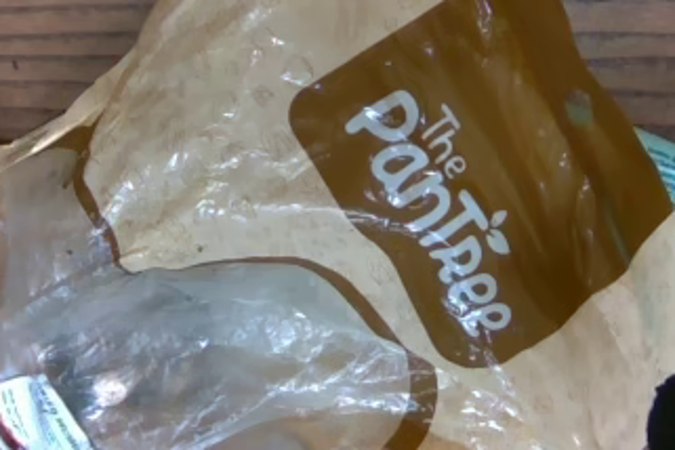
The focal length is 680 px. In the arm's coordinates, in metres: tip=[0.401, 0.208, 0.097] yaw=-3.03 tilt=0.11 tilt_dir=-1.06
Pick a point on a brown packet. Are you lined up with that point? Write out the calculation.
Brown packet: pixel (322, 253)
Going straight down, the gripper lands at: (334, 255)
Gap right in the picture ≈ -0.002 m
Gap up in the picture ≈ 0.000 m
Picture right, in the arm's axes = (cos(yaw), sin(yaw)) = (cos(-3.03), sin(-3.03)) = (-0.994, -0.111)
Picture up, in the arm's axes = (-sin(yaw), cos(yaw)) = (0.111, -0.994)
Move = gap right × picture right + gap up × picture up = -0.002 × (-0.994, -0.111) + 0.000 × (0.111, -0.994) = (0.002, 0.000) m
Goal = tip + move = (0.401, 0.208) + (0.002, 0.000) = (0.403, 0.208) m
Length of the move = √(0.002² + 0.000²) = 0.002 m
Lined up (within 0.02 m)? 0.002 < 0.02, so yes
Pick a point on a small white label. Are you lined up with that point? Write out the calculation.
Small white label: pixel (38, 421)
Going straight down, the gripper lands at: (334, 255)
Gap right in the picture ≈ -0.082 m
Gap up in the picture ≈ -0.066 m
Picture right, in the arm's axes = (cos(yaw), sin(yaw)) = (cos(-3.03), sin(-3.03)) = (-0.994, -0.111)
Picture up, in the arm's axes = (-sin(yaw), cos(yaw)) = (0.111, -0.994)
Move = gap right × picture right + gap up × picture up = -0.082 × (-0.994, -0.111) + (-0.066) × (0.111, -0.994) = (0.074, 0.075) m
Goal = tip + move = (0.401, 0.208) + (0.074, 0.075) = (0.475, 0.283) m
Length of the move = √(0.074² + 0.075²) = 0.105 m
Lined up (within 0.02 m)? 0.105 ≥ 0.02, so no
